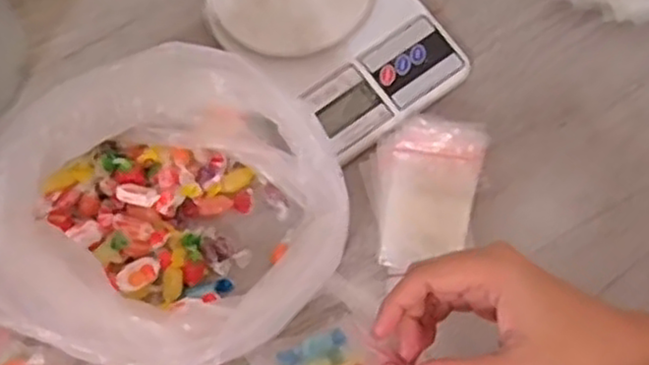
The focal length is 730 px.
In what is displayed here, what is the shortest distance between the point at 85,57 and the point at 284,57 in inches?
7.23

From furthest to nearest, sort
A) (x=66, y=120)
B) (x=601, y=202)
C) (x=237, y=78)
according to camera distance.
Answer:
(x=601, y=202)
(x=237, y=78)
(x=66, y=120)

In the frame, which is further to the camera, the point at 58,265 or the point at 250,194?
the point at 250,194

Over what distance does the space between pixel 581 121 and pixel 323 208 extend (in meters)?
0.219

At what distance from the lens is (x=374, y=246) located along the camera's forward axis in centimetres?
53.5

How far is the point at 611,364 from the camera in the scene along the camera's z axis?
0.323 metres

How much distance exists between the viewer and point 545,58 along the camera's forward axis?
0.588m

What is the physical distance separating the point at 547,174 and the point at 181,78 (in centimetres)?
28.2

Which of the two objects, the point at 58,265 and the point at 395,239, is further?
the point at 395,239

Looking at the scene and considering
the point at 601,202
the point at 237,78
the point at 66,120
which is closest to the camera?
the point at 66,120

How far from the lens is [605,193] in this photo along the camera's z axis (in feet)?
1.768

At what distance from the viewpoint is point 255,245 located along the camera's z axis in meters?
0.549

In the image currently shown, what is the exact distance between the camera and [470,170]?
528 mm

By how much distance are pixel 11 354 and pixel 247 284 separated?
171mm

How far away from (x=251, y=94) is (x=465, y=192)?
0.169m

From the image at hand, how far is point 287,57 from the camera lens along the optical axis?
23.05 inches

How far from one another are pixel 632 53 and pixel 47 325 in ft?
1.563

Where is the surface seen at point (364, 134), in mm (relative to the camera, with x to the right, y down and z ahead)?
(31, -37, 566)

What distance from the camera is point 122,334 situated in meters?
0.450

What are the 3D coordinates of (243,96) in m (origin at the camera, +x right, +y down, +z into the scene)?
(-0.055, -0.057, 0.493)

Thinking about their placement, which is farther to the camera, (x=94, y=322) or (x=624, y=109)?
(x=624, y=109)

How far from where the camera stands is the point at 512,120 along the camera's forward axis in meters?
0.574

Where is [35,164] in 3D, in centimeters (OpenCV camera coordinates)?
(-16.9, -1.0, 42.7)
